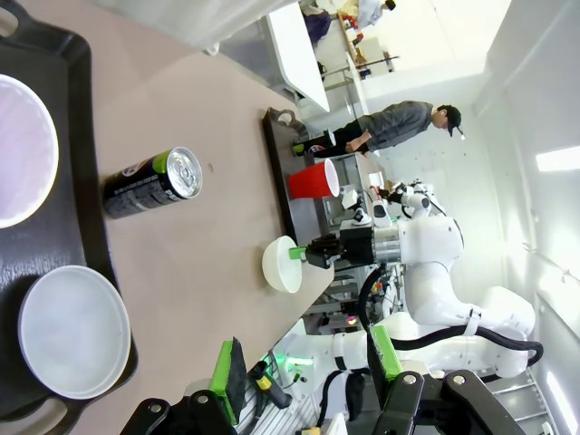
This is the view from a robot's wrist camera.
| camera depth of the can seen at (x=149, y=181) | 0.3 m |
| camera depth of the worktop seen at (x=200, y=272) | 0.5 m |
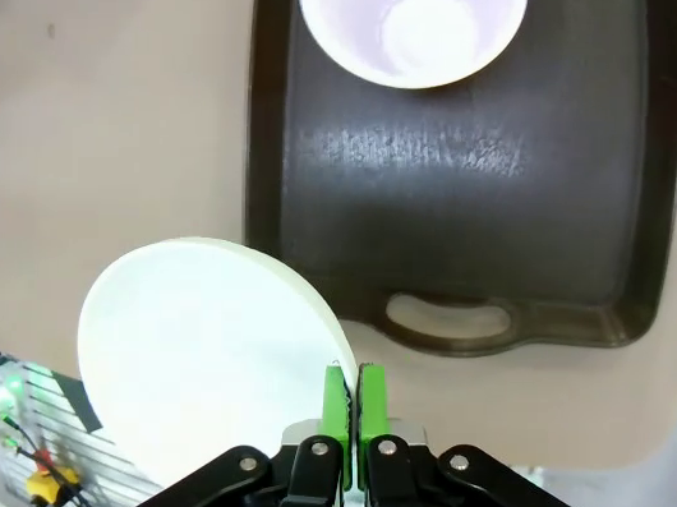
| camera depth of the spot at pixel (x=38, y=281) | 0.4 m |
| camera depth of the tray seen at (x=459, y=197) | 0.3 m |
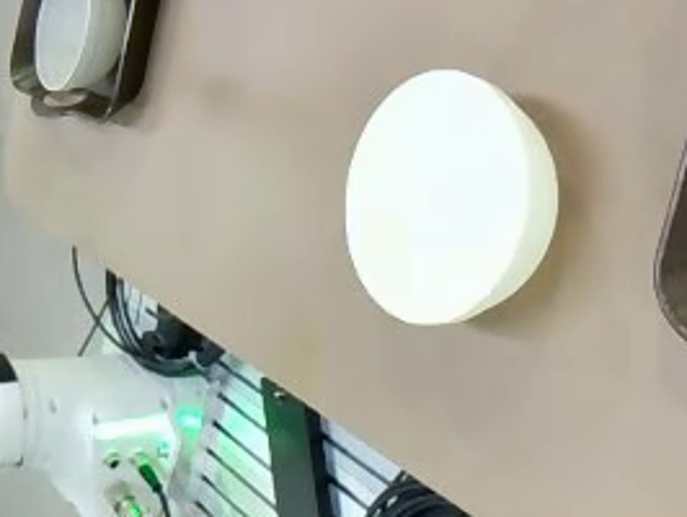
| camera depth of the spot at pixel (x=378, y=86) | 0.5 m |
| camera depth of the spot at pixel (x=551, y=179) | 0.4 m |
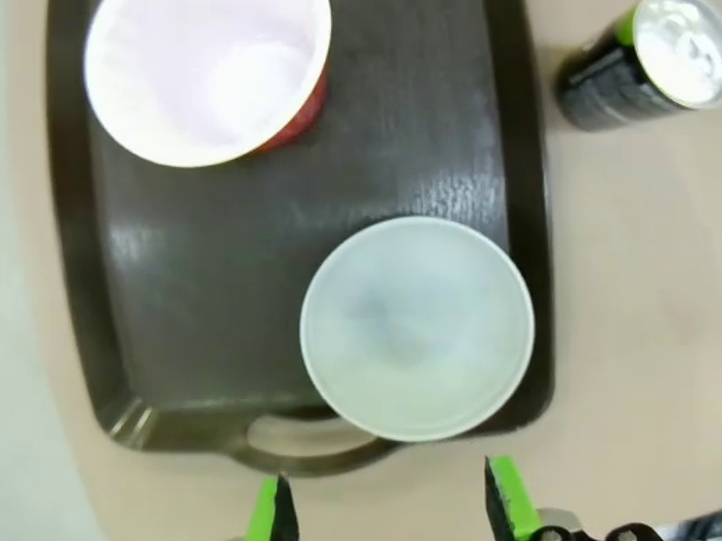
| camera depth of the bowl seen at (x=419, y=327) | 0.3 m |
| camera depth of the spot at pixel (x=170, y=256) | 0.3 m |
